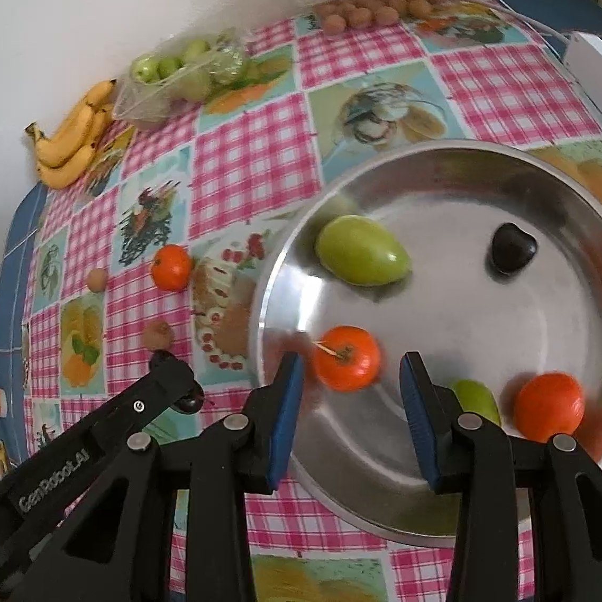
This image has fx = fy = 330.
Query: If a person looks straight into the lens, is the green fruit at (x=356, y=249) on their right side relative to the tangerine at (x=550, y=402)?
Result: Yes
Query: Suppose the tangerine at (x=550, y=402) gets nudged to the right in the picture; would it end up more centred?
Result: No
